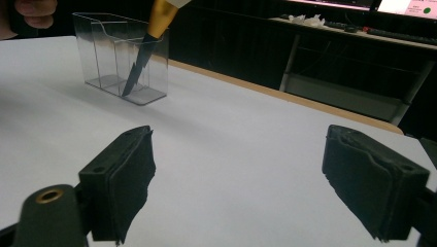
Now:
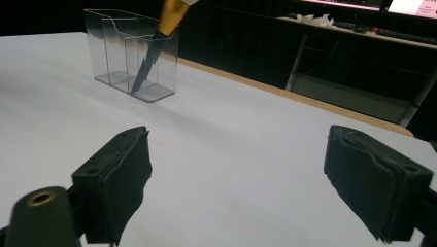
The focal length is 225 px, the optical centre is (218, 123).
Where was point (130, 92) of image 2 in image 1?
[121, 95]
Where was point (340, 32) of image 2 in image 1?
[332, 32]
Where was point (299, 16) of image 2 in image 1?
[291, 17]
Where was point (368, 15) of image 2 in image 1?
[358, 15]
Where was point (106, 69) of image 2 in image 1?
[97, 73]
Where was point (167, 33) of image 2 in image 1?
[157, 36]
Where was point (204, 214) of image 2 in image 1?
[195, 216]
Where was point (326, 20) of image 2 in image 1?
[317, 20]
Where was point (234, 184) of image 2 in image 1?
[225, 185]
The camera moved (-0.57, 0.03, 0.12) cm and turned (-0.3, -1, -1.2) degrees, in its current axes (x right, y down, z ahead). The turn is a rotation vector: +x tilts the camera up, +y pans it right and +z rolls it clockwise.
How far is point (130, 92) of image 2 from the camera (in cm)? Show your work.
In image 1: (121, 95)
Lens distortion: small
Corrected for the turn = (121, 95) rotated by (0.3, 1, 1.2) degrees = (126, 92)
Disparity in x = 126 − 130 = -4 px, too small to triangulate
Depth by eye ≈ 32.2 cm
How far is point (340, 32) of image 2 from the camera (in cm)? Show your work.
In image 1: (332, 32)
Lens distortion: small
Corrected for the turn = (332, 32) rotated by (0.3, 1, 1.2) degrees = (339, 32)
Disparity in x = 339 − 340 = -1 px, too small to triangulate
Depth by eye ≈ 96.2 cm
